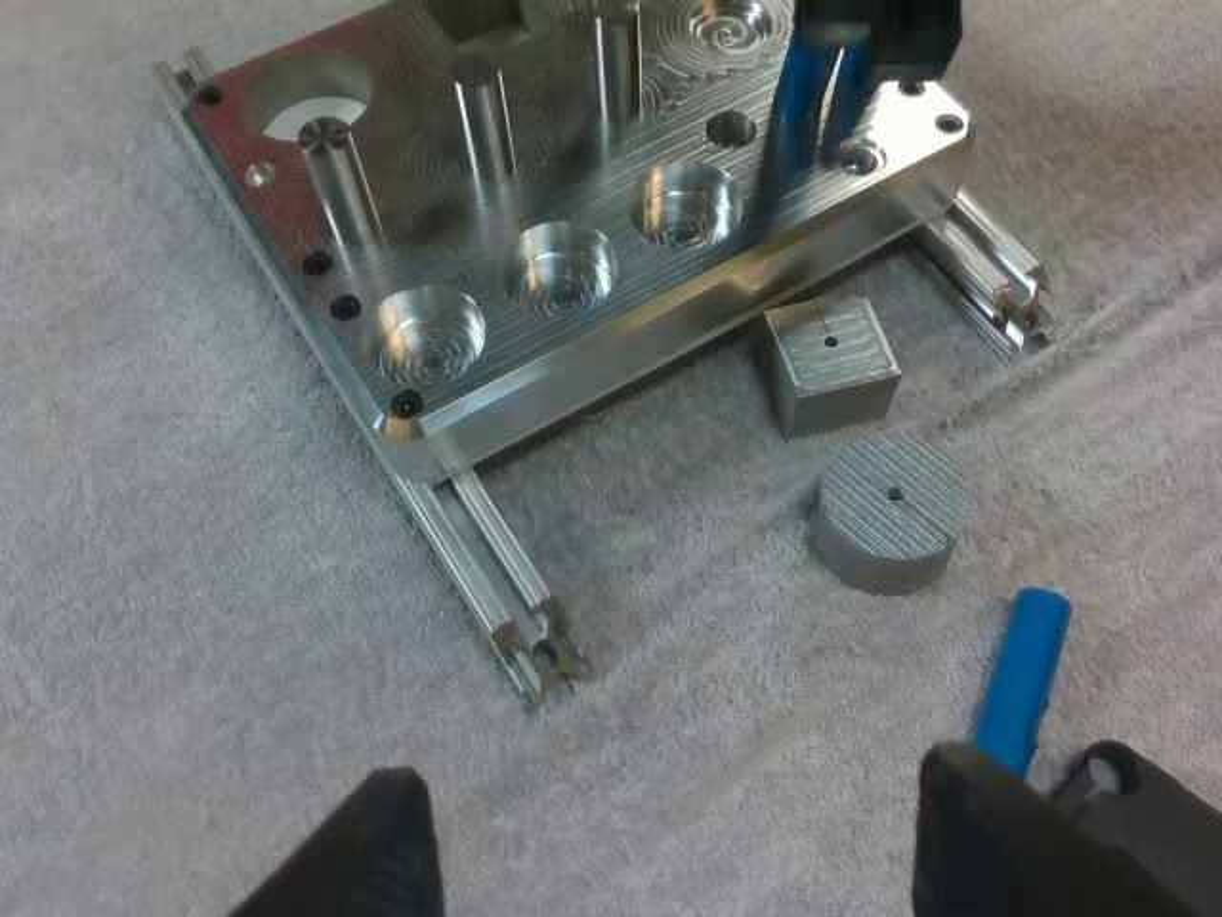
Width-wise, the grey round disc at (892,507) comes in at 1.9 inches.
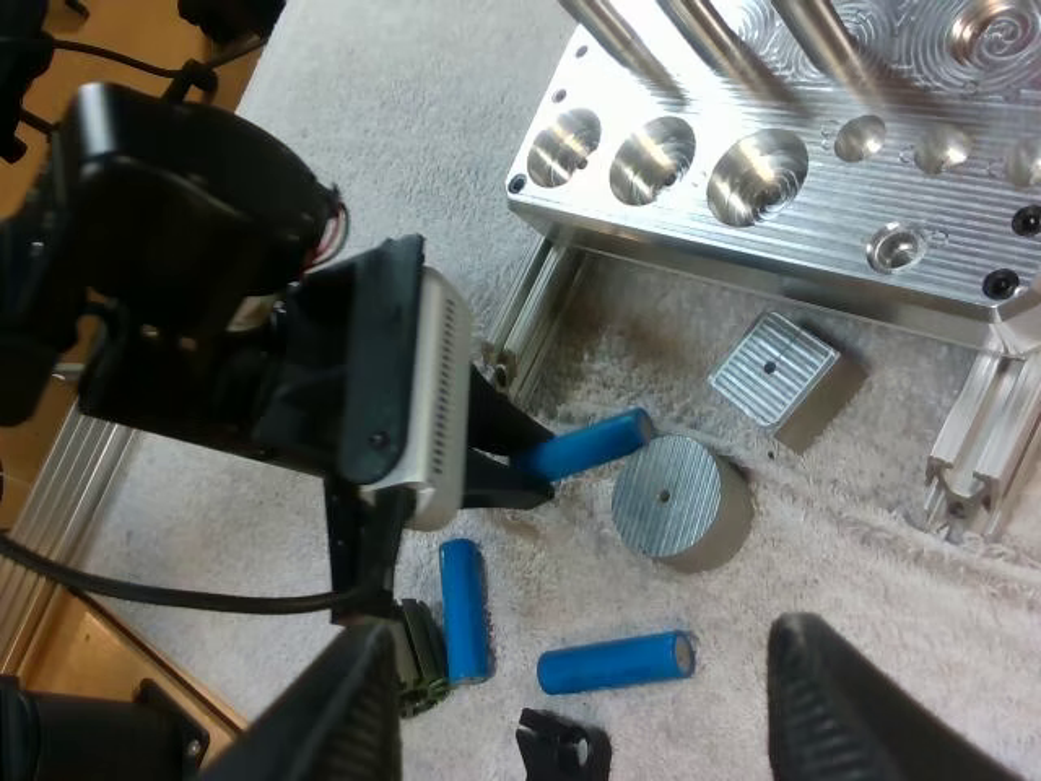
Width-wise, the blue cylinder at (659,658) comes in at 0.7 inches.
